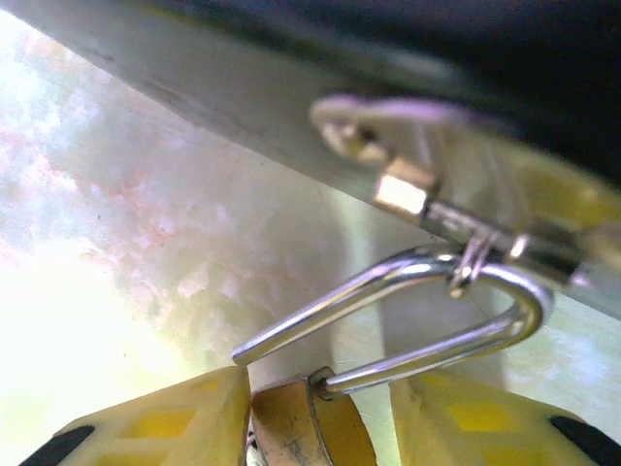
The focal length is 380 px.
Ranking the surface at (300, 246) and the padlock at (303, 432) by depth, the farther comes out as the surface at (300, 246).
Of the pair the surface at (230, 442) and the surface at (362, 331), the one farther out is the surface at (362, 331).
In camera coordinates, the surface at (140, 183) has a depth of 14.2 cm.
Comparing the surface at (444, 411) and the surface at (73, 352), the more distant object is the surface at (73, 352).
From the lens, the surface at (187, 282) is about 12.6 cm away.
